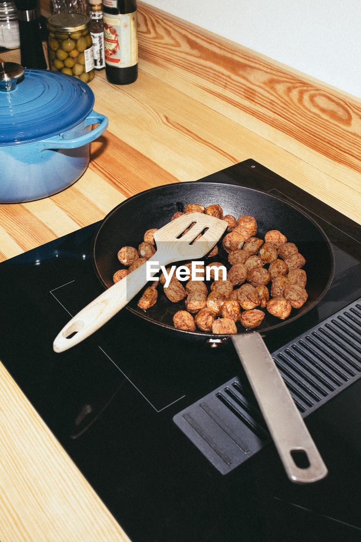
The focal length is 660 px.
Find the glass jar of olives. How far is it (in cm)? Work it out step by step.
Position in the image: (71, 45)
Endpoints: (62, 13), (84, 82)
Size in pixels = √((84 − 62)² + (82 − 13)²) = 72 px
Physical size ≈ 12.4 cm
Depth = focal length × physical size ÷ size in pixels = 660 × 12.4 ÷ 72 = 113.7 cm
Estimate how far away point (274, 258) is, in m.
0.834
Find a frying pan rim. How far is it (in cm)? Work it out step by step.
Position in the image: (200, 332)
Endpoints: (92, 243), (330, 283)
Size in pixels = √((330 − 92)² + (283 − 243)²) = 241 px
Physical size ≈ 24.9 cm
Depth = focal length × physical size ÷ size in pixels = 660 × 24.9 ÷ 241 = 68.2 cm
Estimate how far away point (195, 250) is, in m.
0.799
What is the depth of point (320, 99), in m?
1.022
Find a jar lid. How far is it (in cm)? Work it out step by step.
Position in the image: (67, 22)
Endpoints: (47, 23), (89, 21)
Size in pixels = √((89 − 47)² + (23 − 21)²) = 42 px
Physical size ≈ 7.0 cm
Depth = focal length × physical size ÷ size in pixels = 660 × 7.0 ÷ 42 = 110.0 cm
